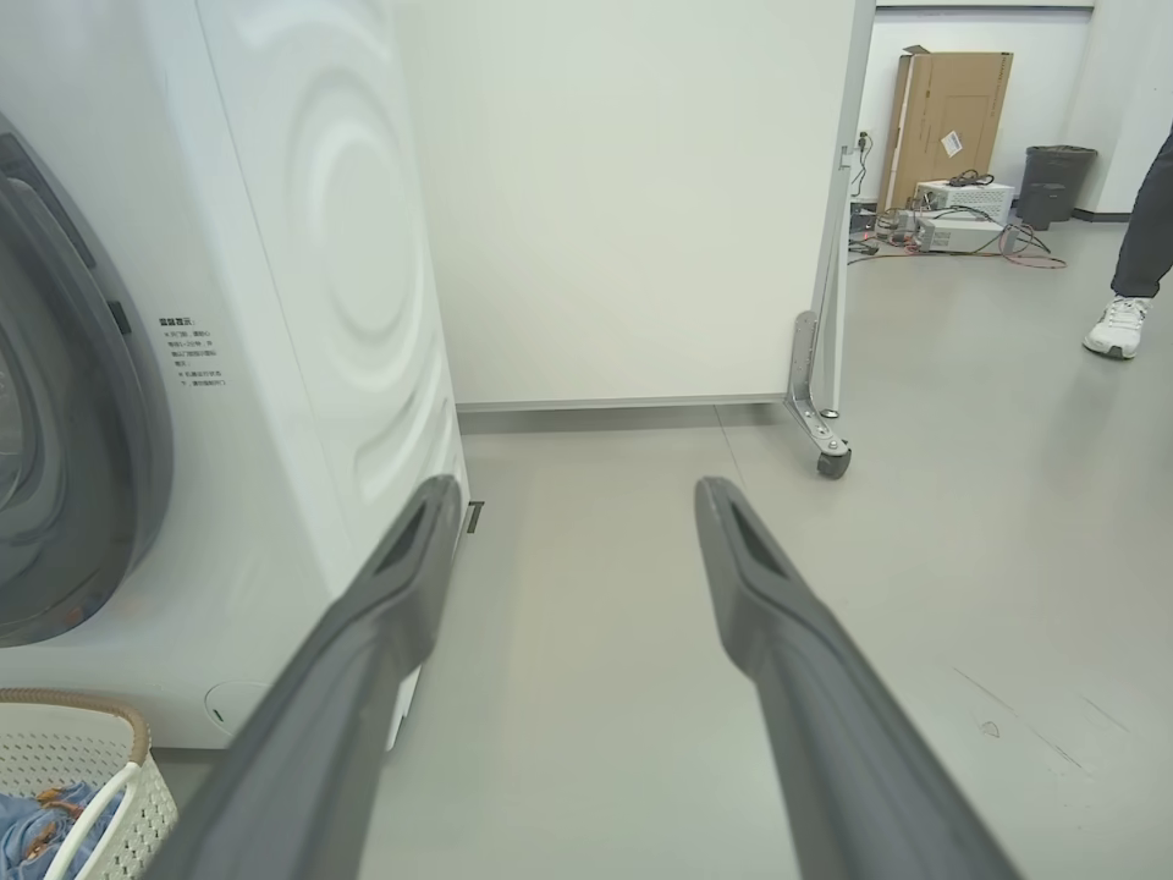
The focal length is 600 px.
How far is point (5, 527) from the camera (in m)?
0.413
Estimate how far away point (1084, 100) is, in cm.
228.7
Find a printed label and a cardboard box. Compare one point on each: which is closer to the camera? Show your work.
Printed label: at (188, 337), depth ~ 35.4 cm
Cardboard box: at (953, 83), depth ~ 237.6 cm
Compare the depths: 35.4 < 237.6
Answer: printed label
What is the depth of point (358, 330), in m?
0.521
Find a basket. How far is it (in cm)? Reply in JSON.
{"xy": [20, 743], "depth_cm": 53.7}
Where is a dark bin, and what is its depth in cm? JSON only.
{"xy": [1057, 163], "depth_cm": 226.6}
